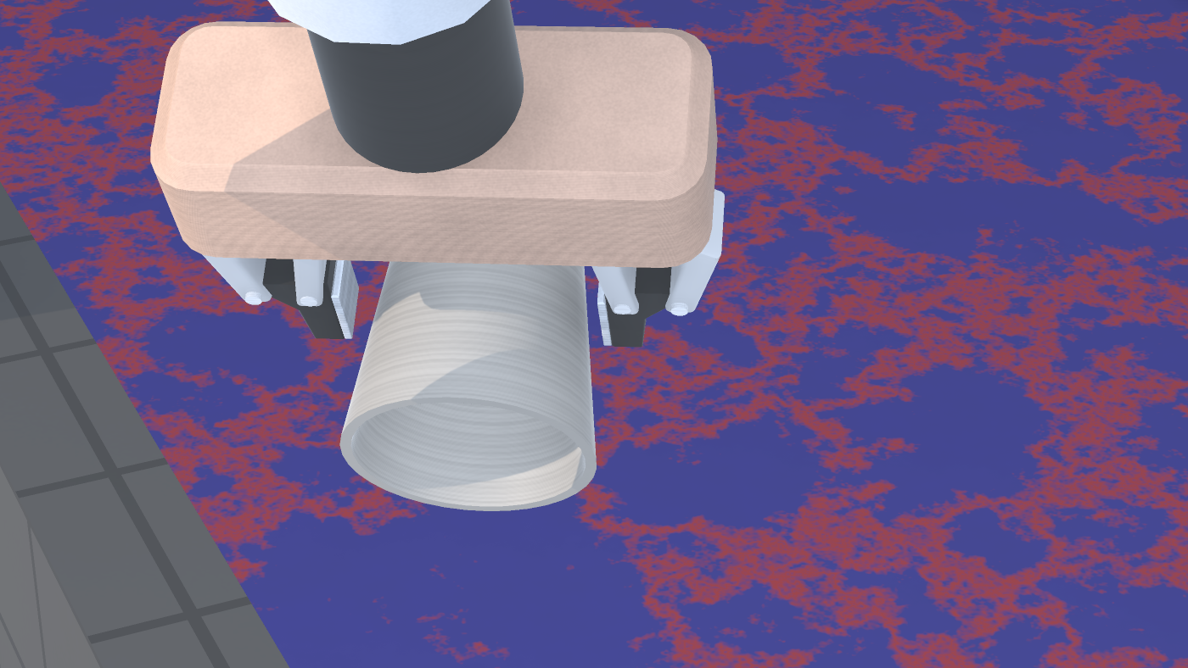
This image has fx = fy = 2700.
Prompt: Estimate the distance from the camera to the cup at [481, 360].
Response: roughly 0.70 m

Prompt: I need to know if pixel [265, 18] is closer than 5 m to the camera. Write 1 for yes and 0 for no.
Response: 1

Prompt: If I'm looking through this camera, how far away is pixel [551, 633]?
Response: roughly 2.50 m

